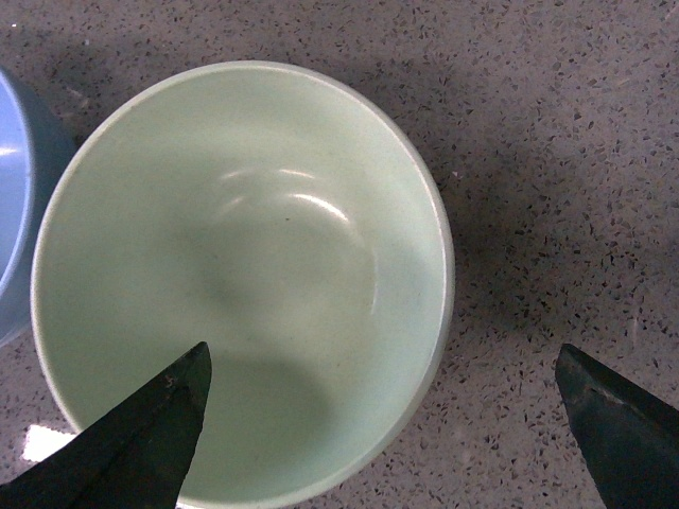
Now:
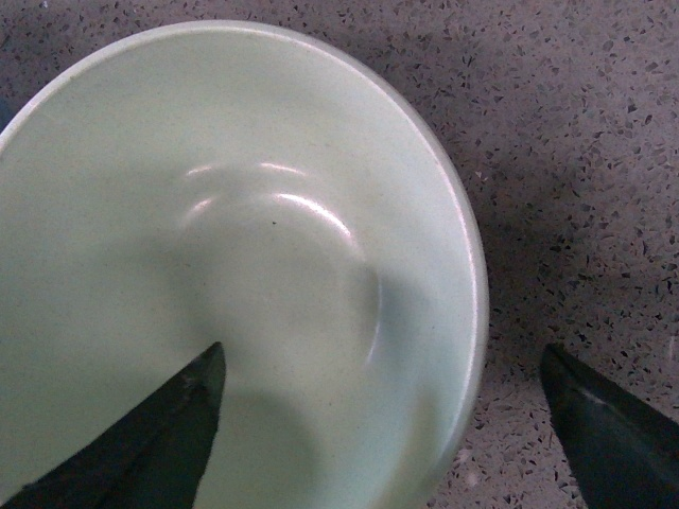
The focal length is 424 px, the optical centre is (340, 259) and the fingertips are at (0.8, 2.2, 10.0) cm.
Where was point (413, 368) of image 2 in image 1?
[402, 334]
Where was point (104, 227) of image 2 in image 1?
[148, 226]
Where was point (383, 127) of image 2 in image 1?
[374, 139]
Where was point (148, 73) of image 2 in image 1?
[188, 102]
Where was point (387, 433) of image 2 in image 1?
[384, 385]
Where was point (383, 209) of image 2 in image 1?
[377, 205]
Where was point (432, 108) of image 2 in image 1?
[415, 120]
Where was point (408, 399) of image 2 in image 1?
[399, 359]
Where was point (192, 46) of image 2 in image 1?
[224, 80]
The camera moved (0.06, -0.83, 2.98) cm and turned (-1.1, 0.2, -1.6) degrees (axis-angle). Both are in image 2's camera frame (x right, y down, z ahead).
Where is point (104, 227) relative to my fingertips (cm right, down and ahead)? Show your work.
Match in image 1: (148, 226)
Lens distortion: small
With the camera's turn undone = (148, 226) rotated by (1.1, -0.2, 1.6) degrees = (147, 212)
Parallax in x = 147 - 104 = 43 px
Pixels from centre = 147 - 340 = -193 px
Depth = (focal length * move right - pixels from centre * move ahead) / parallax = (424 * 0.06 - (-193) * 2.98) / 43 = (25.44 - (-575.14)) / 43 = 600.58 / 43 = 14.0 cm
Right of the camera = (x - centre x) * depth / focal length = (104 - 340) * 14.0 / 424 = -7.8 cm
Down from the camera = (y - centre y) * depth / focal length = (227 - 259) * 14.0 / 424 = -1.1 cm
From the fingertips = (right, down, depth) - fingertips = (-7.8, -1.1, 14.0) - (0.8, 2.2, 10.0) = (-8.6, -3.3, 4.0) cm
Between the fingers? no
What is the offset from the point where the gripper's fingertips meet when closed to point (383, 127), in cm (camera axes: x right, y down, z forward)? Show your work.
Match in image 1: (374, 139)
Lens distortion: small
With the camera's turn undone = (374, 139) rotated by (1.1, -0.2, 1.6) degrees = (376, 131)
Parallax in x = 376 - 383 = -7 px, too small to triangulate
Depth ≈ 9.5 cm
Right of the camera = (x - centre x) * depth / focal length = (383 - 340) * 9.5 / 424 = 1.0 cm
Down from the camera = (y - centre y) * depth / focal length = (127 - 259) * 9.5 / 424 = -3.0 cm
From the fingertips = (right, down, depth) - fingertips = (1.0, -3.0, 9.5) - (0.8, 2.2, 10.0) = (0.2, -5.2, -0.5) cm
Between the fingers? no
